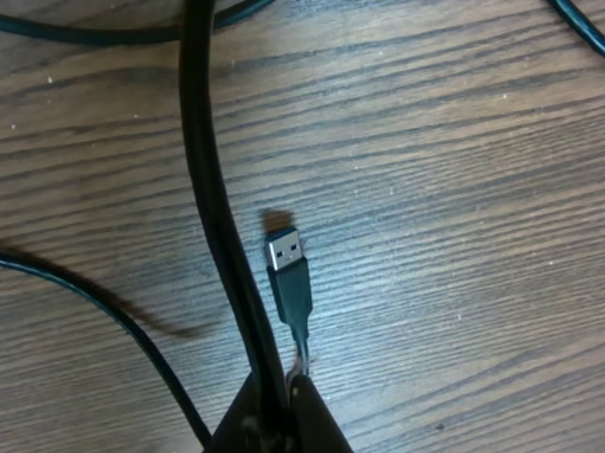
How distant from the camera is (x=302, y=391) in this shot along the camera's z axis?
81mm

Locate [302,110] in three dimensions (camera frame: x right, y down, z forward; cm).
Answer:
(0.0, -3.8, 14.8)

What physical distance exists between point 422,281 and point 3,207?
0.156m

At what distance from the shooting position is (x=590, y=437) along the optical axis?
24.4 centimetres

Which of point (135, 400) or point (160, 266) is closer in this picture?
point (160, 266)

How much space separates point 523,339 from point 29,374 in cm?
21.3

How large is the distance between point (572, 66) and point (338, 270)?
0.349ft

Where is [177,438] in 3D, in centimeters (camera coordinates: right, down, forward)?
(-5.8, 9.8, 20.3)

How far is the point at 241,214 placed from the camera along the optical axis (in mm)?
161

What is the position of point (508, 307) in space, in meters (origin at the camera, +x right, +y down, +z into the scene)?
(0.088, 0.035, 0.196)

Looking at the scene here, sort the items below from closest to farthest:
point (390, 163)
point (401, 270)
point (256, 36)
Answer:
point (256, 36), point (390, 163), point (401, 270)

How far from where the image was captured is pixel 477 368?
0.210 m

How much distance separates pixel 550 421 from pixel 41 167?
0.260m

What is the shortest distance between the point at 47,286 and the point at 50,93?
0.071 meters

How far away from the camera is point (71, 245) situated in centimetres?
15.6

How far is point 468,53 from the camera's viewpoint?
0.484 feet

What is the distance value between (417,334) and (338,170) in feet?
0.277

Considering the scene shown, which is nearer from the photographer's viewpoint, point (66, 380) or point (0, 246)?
point (0, 246)

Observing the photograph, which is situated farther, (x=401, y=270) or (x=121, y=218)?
(x=401, y=270)

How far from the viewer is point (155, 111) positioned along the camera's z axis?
0.464 feet

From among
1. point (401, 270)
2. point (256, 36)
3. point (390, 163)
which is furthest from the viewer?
point (401, 270)

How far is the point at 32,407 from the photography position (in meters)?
0.185

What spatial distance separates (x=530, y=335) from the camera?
0.672 ft
